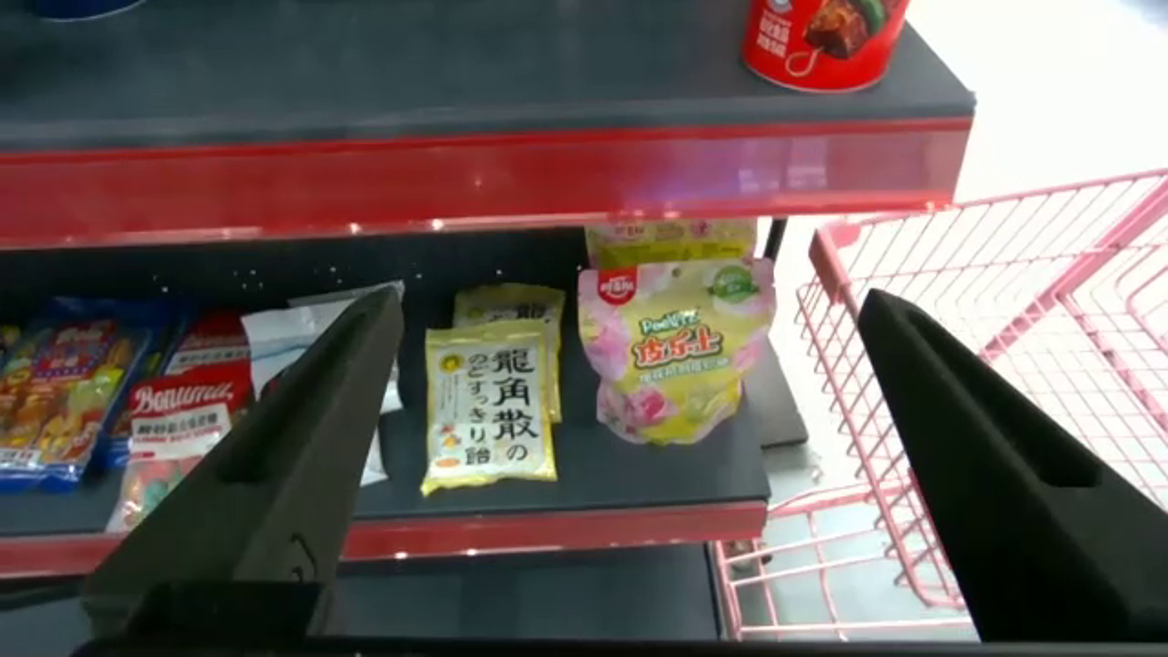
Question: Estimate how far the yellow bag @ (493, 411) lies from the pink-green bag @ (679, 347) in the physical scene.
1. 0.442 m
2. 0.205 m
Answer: 2

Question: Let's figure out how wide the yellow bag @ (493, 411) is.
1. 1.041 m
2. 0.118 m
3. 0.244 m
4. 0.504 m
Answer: 2

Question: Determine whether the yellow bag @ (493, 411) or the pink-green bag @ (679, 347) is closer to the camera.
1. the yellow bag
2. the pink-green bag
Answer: 2

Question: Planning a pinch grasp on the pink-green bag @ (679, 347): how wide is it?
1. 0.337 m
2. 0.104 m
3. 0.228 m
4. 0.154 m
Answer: 4

